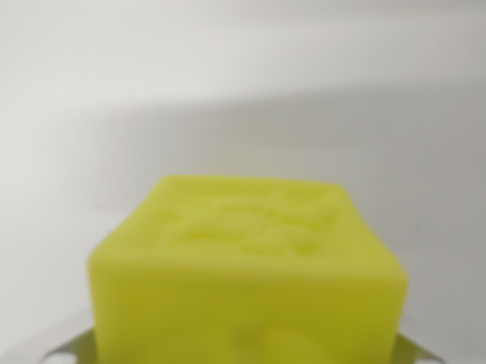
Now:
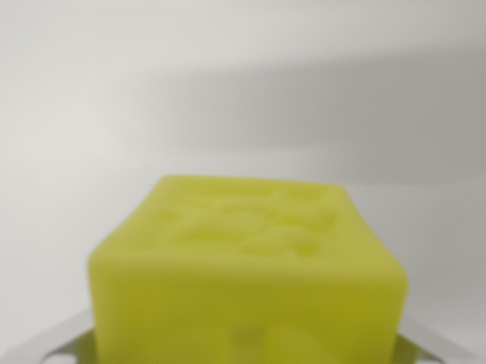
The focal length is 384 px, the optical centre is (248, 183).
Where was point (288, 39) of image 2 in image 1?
[306, 25]
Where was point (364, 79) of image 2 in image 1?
[415, 83]
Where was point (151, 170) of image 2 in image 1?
[108, 212]
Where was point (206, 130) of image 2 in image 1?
[185, 156]
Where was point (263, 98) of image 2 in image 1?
[268, 110]
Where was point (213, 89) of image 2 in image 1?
[194, 98]
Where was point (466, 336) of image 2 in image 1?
out of view
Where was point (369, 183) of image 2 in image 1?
[417, 229]
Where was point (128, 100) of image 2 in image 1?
[72, 114]
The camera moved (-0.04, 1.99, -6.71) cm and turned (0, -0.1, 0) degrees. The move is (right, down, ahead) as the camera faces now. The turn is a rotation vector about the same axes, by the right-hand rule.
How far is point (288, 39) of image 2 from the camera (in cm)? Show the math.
Match in image 1: (306, 25)
Lens distortion: small
With the camera's turn undone = (306, 25) rotated by (0, 0.1, 0) degrees = (307, 25)
Parallax in x = 307 - 288 = 19 px
Pixels from centre = 307 - 248 = 59 px
Depth = (focal length * move right - pixels from centre * move ahead) / parallax = (384 * (-0.04) - 59 * (-6.71)) / 19 = (-15.36 - (-395.89)) / 19 = 380.53 / 19 = 20.0 cm
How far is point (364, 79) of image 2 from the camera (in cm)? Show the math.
Match in image 1: (415, 83)
Lens distortion: small
With the camera's turn undone = (415, 83) rotated by (0, 0.1, 0) degrees = (416, 83)
Parallax in x = 416 - 364 = 52 px
Pixels from centre = 416 - 248 = 168 px
Depth = (focal length * move right - pixels from centre * move ahead) / parallax = (384 * (-0.04) - 168 * (-6.71)) / 52 = (-15.36 - (-1127.28)) / 52 = 1111.92 / 52 = 21.4 cm
